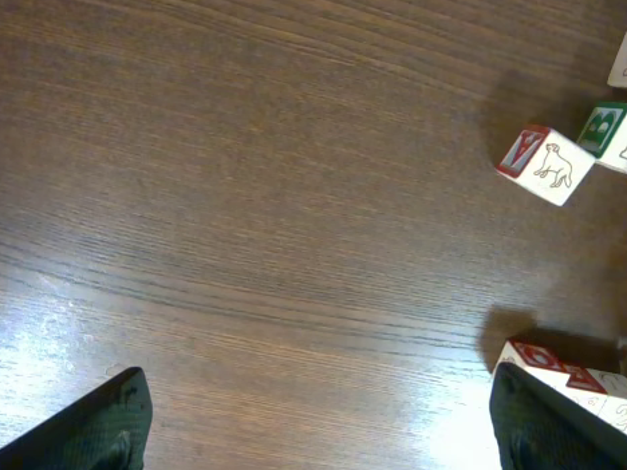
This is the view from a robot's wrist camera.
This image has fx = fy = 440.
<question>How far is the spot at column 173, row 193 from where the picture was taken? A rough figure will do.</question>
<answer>About 25 centimeters.</answer>
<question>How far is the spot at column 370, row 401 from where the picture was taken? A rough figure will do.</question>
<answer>About 30 centimeters.</answer>
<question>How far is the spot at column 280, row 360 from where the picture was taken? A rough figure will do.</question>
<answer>About 29 centimeters.</answer>
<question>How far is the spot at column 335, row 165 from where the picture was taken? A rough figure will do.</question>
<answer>About 25 centimeters.</answer>
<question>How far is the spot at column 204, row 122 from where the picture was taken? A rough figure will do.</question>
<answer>About 24 centimeters.</answer>
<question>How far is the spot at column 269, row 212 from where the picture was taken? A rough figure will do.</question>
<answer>About 26 centimeters.</answer>
